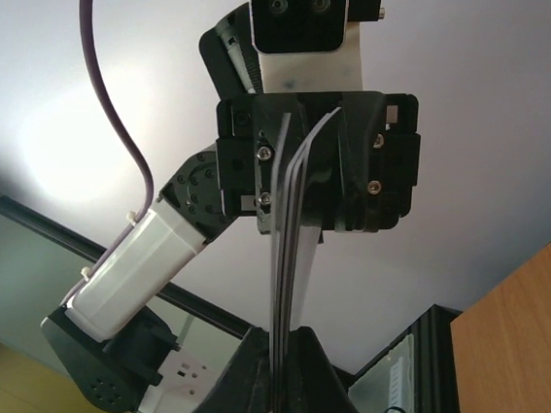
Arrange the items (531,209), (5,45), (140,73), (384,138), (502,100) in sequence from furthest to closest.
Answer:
(5,45) > (140,73) > (531,209) > (502,100) > (384,138)

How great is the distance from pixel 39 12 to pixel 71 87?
111 mm

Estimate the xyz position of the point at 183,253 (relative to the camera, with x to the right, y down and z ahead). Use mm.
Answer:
(-77, 39, 316)

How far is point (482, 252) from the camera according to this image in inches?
22.30

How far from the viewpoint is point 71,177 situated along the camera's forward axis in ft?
2.398

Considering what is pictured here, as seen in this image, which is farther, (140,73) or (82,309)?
(140,73)

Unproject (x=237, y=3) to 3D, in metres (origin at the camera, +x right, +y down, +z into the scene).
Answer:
(-0.047, -0.249, 0.467)

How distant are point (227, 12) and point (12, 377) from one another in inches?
106.60

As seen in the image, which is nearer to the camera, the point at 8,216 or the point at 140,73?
the point at 140,73

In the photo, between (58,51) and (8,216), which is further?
(8,216)

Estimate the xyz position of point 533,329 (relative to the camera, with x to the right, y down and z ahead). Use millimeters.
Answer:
(277, 133, 402)

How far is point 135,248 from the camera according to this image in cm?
32.8

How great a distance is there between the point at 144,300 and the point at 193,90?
31.9 cm

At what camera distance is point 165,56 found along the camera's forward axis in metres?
0.533

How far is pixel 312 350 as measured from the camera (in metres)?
0.076

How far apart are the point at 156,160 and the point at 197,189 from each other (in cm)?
38.5

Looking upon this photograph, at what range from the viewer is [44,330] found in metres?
0.371

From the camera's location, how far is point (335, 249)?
645mm

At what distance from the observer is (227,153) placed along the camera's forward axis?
0.647 ft

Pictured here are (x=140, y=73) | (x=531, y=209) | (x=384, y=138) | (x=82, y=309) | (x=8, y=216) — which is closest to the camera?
(x=384, y=138)

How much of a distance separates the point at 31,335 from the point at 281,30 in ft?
4.926

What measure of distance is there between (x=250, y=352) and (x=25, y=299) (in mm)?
1360

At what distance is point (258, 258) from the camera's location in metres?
0.687
